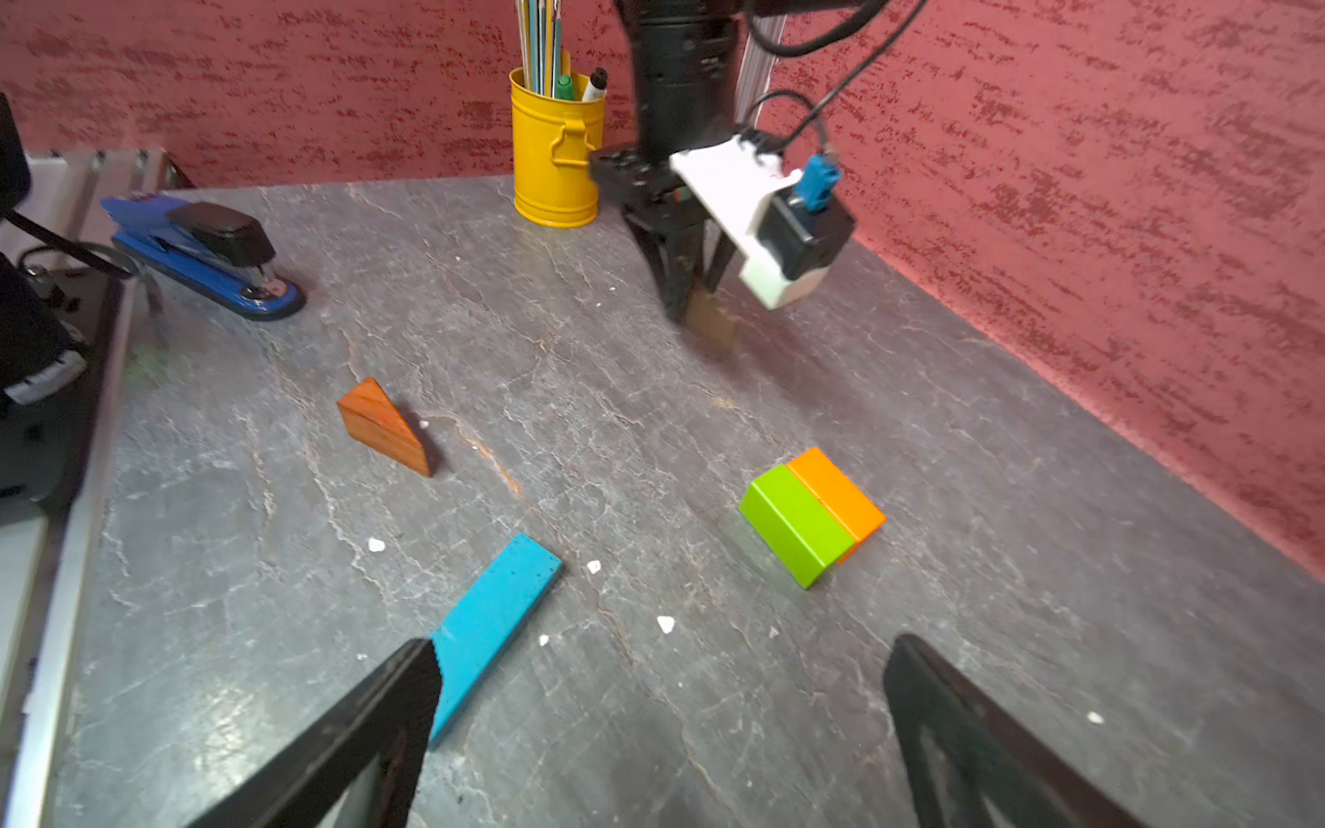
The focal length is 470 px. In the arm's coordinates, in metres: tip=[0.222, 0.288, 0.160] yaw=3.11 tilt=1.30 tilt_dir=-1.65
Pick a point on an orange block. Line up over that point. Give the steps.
Orange block: at (811, 467)
Where the gripper would land: (598, 811)
Gap right in the image: about 0.118 m
Gap up in the image: about 0.160 m
Image right, in the arm's axes = (cos(yaw), sin(yaw)) = (cos(3.11), sin(3.11)) = (-1.000, 0.032)
Image up, in the arm's axes = (-sin(yaw), cos(yaw)) = (-0.032, -1.000)
Move = gap right * image right + gap up * image up = 0.118 * (-1.000, 0.032) + 0.160 * (-0.032, -1.000) = (-0.123, -0.156) m
Target = tip + move = (0.222, 0.288) + (-0.123, -0.156) = (0.099, 0.132) m
Distance to move = sqrt((-0.123)^2 + (-0.156)^2) = 0.199 m
Already lined up (within 0.02 m)? 0.199 >= 0.02, so no
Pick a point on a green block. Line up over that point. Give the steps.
Green block: at (798, 527)
Where the gripper would land: (598, 811)
Gap right in the image: about 0.100 m
Gap up in the image: about 0.118 m
Image right, in the arm's axes = (cos(yaw), sin(yaw)) = (cos(3.11), sin(3.11)) = (-1.000, 0.032)
Image up, in the arm's axes = (-sin(yaw), cos(yaw)) = (-0.032, -1.000)
Move = gap right * image right + gap up * image up = 0.100 * (-1.000, 0.032) + 0.118 * (-0.032, -1.000) = (-0.104, -0.115) m
Target = tip + move = (0.222, 0.288) + (-0.104, -0.115) = (0.118, 0.173) m
Distance to move = sqrt((-0.104)^2 + (-0.115)^2) = 0.155 m
Already lined up (within 0.02 m)? 0.155 >= 0.02, so no
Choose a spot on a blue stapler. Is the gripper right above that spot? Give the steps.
Blue stapler: at (204, 243)
Where the gripper would land: (598, 811)
Gap right in the image: about -0.296 m
Gap up in the image: about 0.261 m
Image right, in the arm's axes = (cos(yaw), sin(yaw)) = (cos(3.11), sin(3.11)) = (-1.000, 0.032)
Image up, in the arm's axes = (-sin(yaw), cos(yaw)) = (-0.032, -1.000)
Move = gap right * image right + gap up * image up = -0.296 * (-1.000, 0.032) + 0.261 * (-0.032, -1.000) = (0.288, -0.270) m
Target = tip + move = (0.222, 0.288) + (0.288, -0.270) = (0.510, 0.018) m
Distance to move = sqrt(0.288^2 + (-0.270)^2) = 0.395 m
Lined up (within 0.02 m)? 0.395 >= 0.02, so no
